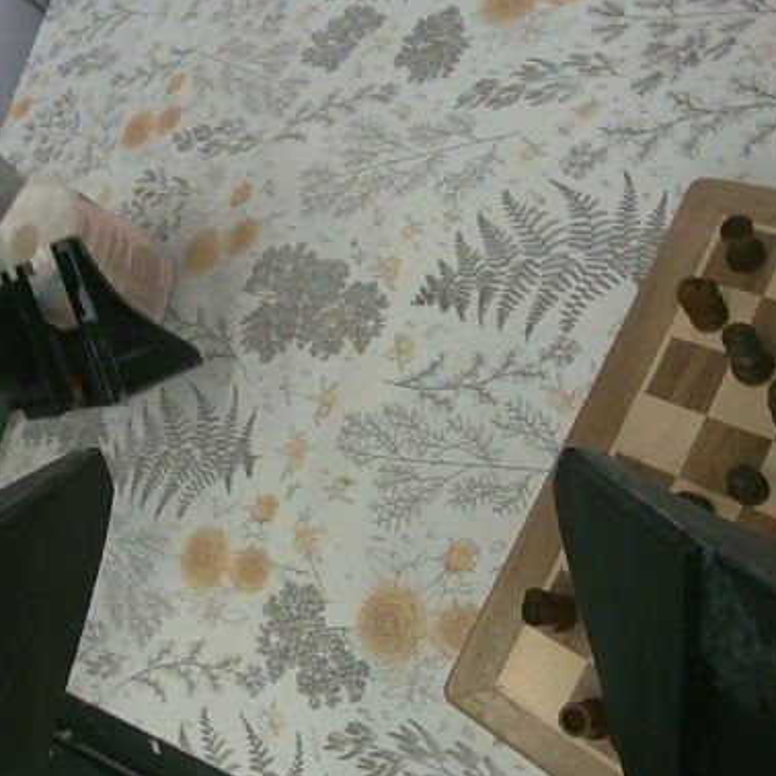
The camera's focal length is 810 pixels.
If I slice the image with a vertical cut through the gripper, which piece, right or left, would contain the dark pawn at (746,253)?
right
Hand placement for shoving the dark pawn away from the gripper: left or right side of it, from the camera's view?
left
